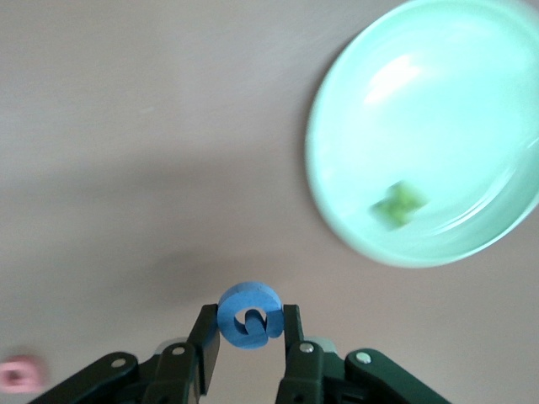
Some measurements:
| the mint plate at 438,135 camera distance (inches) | 10.2 |
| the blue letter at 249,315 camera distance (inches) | 5.9 |
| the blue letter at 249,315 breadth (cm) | 3.1 |
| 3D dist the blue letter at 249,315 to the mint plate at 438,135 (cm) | 21.0 |
